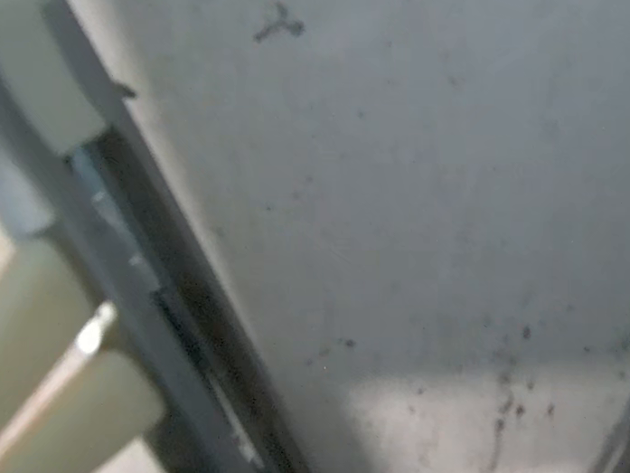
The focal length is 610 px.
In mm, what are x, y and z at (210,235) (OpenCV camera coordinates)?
(-13, 0, 85)

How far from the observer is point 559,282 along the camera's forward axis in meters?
0.080

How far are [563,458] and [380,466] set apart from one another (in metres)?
0.028

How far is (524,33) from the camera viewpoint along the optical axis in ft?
0.224

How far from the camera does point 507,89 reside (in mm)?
71

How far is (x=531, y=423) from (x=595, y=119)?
0.143 ft

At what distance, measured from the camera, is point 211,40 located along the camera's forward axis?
0.245 ft

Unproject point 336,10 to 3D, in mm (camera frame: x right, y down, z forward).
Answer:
(3, -25, 71)

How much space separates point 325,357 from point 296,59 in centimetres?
3.9

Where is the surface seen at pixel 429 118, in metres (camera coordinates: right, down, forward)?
(0.015, -0.014, 0.074)

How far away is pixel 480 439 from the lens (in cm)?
9.2

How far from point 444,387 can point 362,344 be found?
0.045ft

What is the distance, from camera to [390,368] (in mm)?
89

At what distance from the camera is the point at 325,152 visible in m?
0.078

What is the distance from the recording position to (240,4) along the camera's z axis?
0.072 meters

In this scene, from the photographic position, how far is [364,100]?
0.075m

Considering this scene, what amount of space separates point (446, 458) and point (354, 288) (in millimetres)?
30
